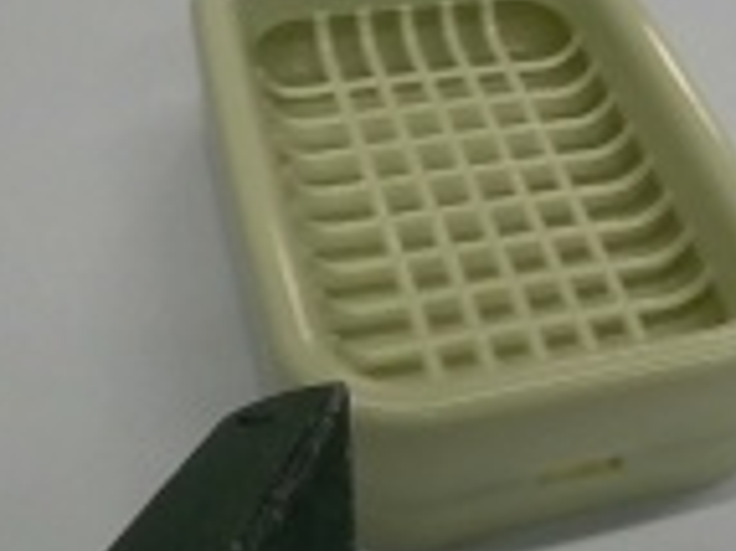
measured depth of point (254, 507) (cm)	8
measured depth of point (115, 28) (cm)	27
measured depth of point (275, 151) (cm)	21
